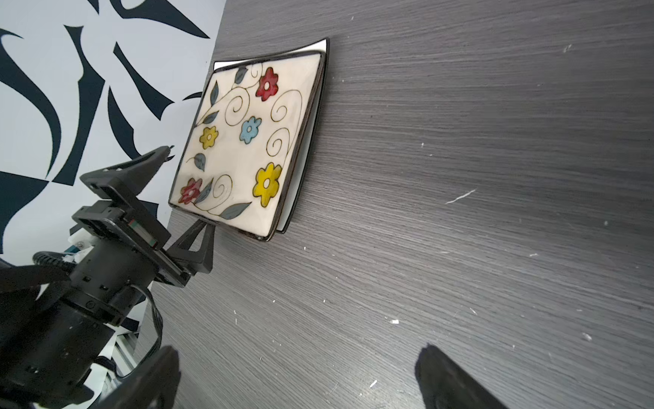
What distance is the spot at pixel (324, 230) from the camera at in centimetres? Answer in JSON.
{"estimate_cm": 28.1}
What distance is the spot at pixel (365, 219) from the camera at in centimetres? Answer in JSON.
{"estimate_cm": 26.2}
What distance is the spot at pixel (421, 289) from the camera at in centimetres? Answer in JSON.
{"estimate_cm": 22.8}
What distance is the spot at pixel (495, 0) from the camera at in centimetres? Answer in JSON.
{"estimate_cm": 24.4}
